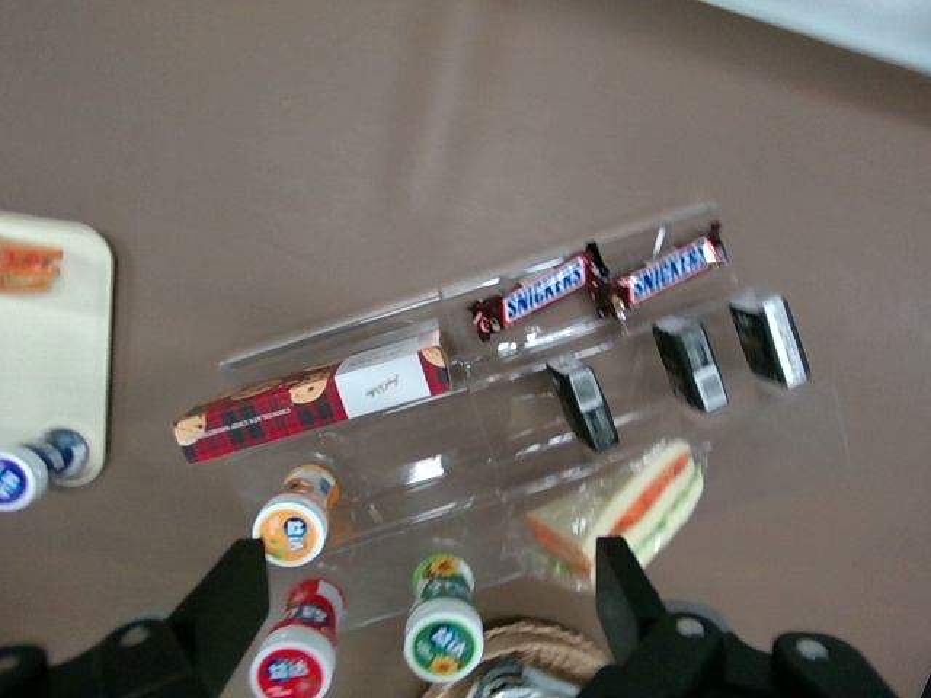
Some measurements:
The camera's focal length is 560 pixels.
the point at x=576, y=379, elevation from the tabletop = 145 mm
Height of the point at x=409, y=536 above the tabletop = 18 mm
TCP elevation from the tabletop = 434 mm
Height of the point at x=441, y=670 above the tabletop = 230 mm
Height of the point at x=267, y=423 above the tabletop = 110 mm
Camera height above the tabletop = 579 mm
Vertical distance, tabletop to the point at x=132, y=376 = 0 mm
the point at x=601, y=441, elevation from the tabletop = 142 mm
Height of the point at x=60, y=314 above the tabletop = 0 mm
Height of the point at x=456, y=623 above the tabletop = 230 mm
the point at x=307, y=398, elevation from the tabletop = 110 mm
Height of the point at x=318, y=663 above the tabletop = 230 mm
